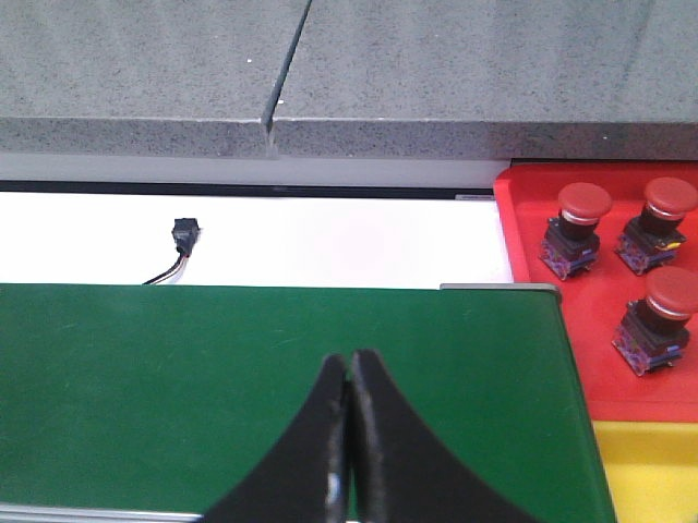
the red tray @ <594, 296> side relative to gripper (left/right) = right
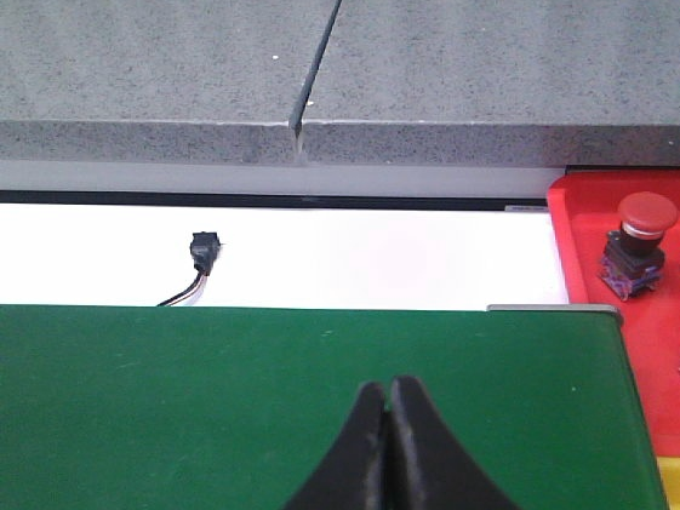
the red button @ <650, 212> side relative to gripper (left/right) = right
